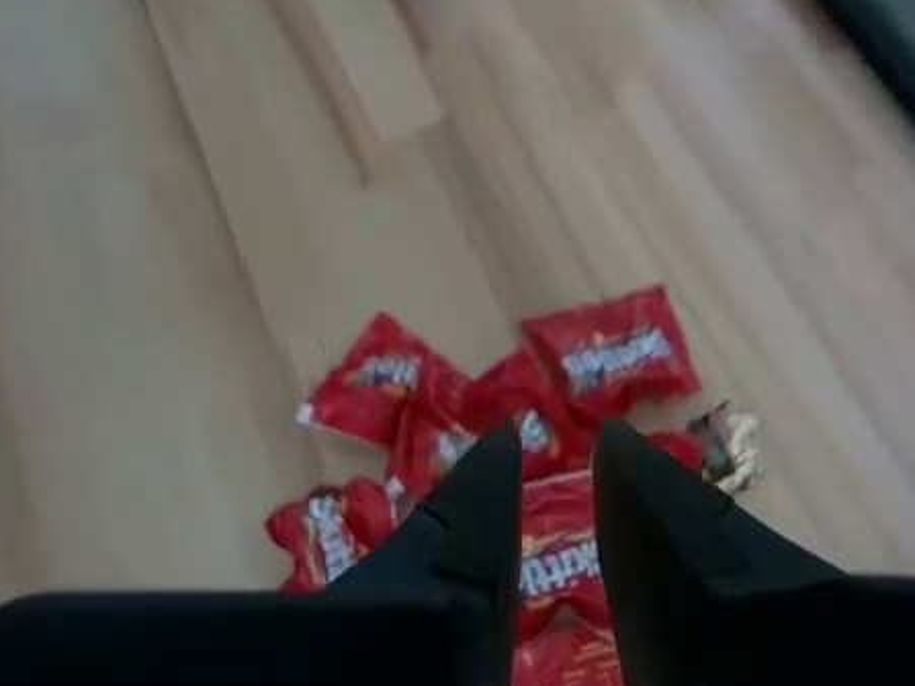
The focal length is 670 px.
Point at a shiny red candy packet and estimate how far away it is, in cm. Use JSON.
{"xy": [510, 394], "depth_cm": 28.4}
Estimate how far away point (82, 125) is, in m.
0.367
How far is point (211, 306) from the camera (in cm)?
33.4
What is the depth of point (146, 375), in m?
0.320
